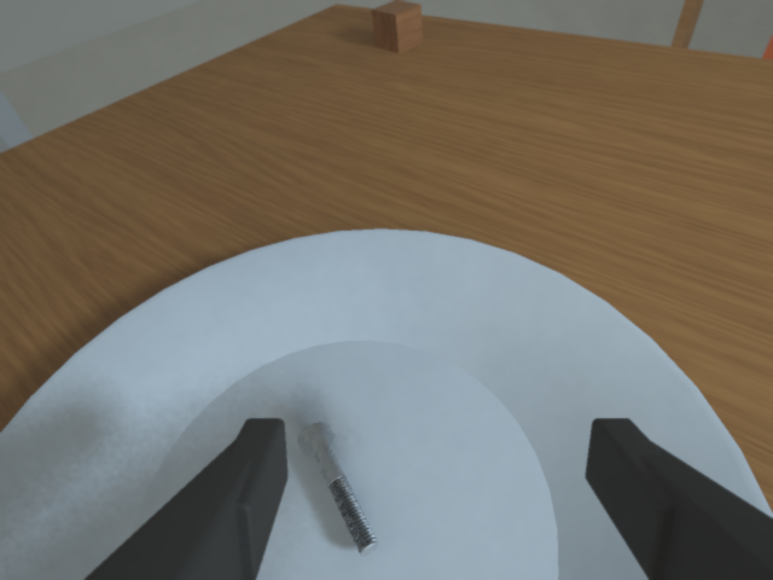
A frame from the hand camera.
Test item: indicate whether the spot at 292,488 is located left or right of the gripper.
left
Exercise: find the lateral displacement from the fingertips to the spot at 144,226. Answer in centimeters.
left 15 cm
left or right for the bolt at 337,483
left
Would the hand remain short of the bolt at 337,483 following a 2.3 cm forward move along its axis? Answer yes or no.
yes
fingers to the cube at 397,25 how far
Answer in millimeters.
387 mm
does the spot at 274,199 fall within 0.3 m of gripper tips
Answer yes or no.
yes
